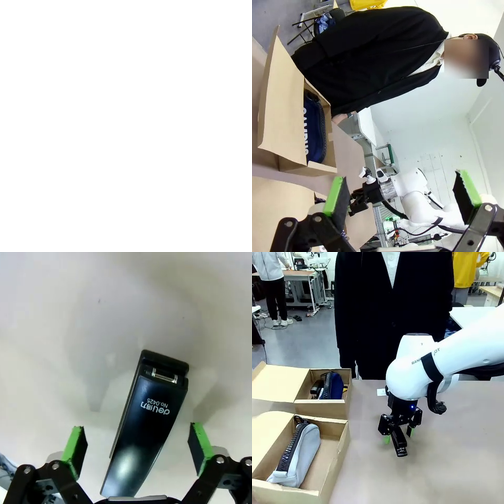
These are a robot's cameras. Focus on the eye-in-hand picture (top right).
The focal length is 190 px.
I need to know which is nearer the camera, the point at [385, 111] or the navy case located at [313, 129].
navy case located at [313, 129]
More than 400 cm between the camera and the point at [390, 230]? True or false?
false
